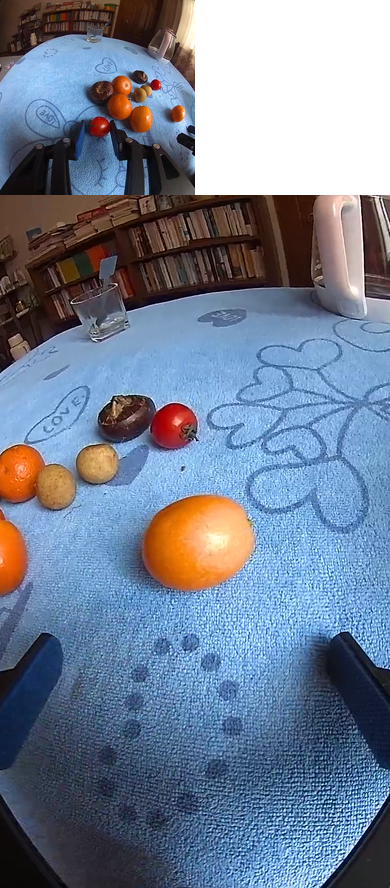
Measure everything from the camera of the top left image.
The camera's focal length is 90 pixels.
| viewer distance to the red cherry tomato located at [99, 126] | 4.1 inches |
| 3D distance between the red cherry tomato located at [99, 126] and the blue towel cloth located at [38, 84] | 5.9 inches |
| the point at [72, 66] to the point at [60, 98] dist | 3.9 inches |
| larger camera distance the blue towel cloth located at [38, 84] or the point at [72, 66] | the point at [72, 66] |
